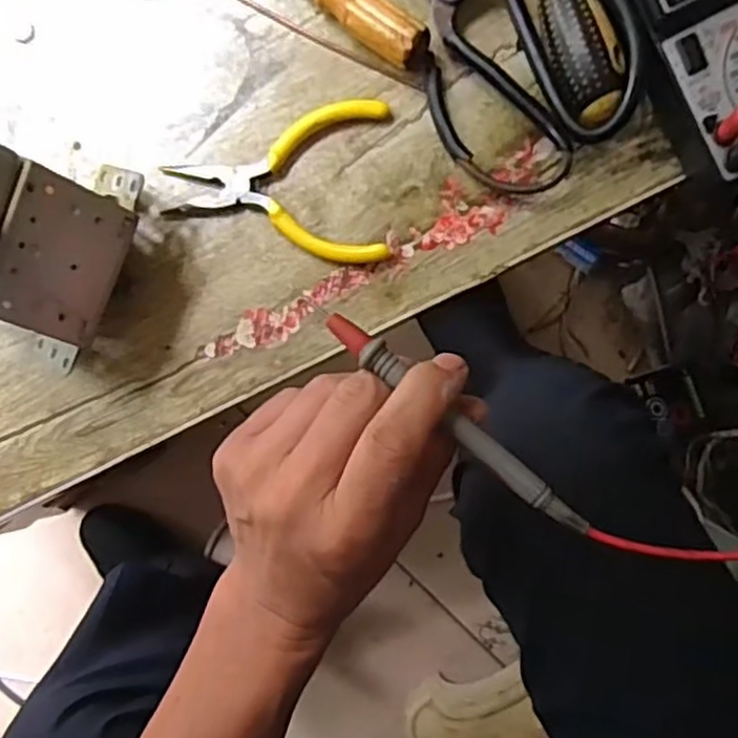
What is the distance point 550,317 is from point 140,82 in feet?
1.83

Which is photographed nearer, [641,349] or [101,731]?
[101,731]

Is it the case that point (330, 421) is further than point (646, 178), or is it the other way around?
point (646, 178)

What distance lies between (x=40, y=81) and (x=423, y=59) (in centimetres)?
20.8

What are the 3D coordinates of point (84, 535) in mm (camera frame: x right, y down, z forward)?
(-356, 216, 880)

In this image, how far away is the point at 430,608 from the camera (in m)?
0.86

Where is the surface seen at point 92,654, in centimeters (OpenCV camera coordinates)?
(-20.9, 21.9, 51.5)

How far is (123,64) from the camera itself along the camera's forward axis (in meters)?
0.42

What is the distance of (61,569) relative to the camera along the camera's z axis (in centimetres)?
88.3

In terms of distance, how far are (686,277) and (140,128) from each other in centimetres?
59.5

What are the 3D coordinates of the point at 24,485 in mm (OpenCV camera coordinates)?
(-200, 71, 413)

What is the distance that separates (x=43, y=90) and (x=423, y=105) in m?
0.21

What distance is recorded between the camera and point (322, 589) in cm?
28.0

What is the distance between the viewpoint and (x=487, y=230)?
15.46 inches

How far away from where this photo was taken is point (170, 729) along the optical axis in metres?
0.32

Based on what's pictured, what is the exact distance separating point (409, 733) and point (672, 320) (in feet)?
1.87

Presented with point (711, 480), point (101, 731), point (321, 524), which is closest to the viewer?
point (321, 524)

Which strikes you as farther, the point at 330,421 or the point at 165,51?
the point at 165,51

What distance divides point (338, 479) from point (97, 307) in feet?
0.56

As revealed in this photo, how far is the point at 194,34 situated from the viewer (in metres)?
0.42

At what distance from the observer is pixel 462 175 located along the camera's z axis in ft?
1.29

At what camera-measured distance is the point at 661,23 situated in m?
0.35

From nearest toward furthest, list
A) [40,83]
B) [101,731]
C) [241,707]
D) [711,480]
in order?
[241,707]
[101,731]
[40,83]
[711,480]
